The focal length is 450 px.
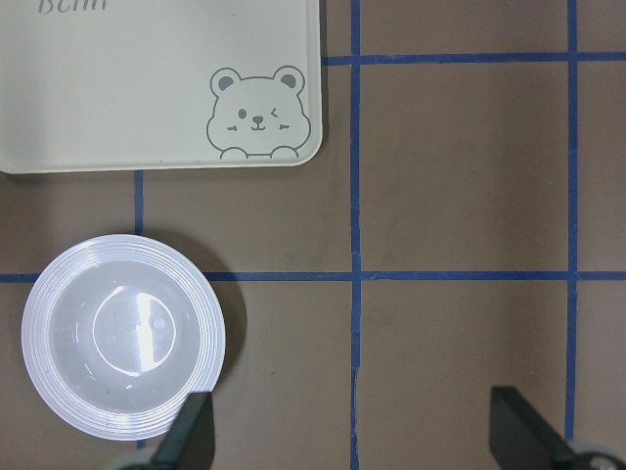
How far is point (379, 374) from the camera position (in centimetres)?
50.8

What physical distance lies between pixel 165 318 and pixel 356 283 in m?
0.217

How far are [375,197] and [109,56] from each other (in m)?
0.337

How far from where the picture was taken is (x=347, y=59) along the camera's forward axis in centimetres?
50.3

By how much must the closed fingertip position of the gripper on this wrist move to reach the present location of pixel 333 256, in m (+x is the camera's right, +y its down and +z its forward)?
(0.008, -0.034, 0.348)

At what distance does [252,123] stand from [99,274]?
234mm

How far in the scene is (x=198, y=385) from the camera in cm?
48.7

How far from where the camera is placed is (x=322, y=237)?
50.8 centimetres

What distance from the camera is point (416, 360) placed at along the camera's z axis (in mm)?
507

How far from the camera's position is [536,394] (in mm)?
503

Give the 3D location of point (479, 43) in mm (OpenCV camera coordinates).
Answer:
(180, -210, 498)

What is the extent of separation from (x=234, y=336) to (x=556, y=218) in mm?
379

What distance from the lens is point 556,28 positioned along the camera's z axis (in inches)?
19.47

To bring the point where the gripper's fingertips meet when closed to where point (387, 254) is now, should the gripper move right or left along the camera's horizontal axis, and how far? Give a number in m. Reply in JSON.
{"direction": "right", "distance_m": 0.069}

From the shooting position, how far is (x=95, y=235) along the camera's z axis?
51.6 cm

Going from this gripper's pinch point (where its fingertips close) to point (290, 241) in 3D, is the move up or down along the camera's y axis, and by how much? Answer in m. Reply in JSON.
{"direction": "up", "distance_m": 0.051}

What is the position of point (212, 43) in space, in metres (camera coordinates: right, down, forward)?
(-0.113, -0.212, 0.505)

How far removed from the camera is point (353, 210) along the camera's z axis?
1.660 feet

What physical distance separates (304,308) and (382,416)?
0.149m

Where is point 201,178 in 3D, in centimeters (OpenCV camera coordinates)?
(-12.7, -6.3, 51.0)

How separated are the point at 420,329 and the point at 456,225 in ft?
0.399

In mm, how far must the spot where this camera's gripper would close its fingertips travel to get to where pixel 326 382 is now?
366
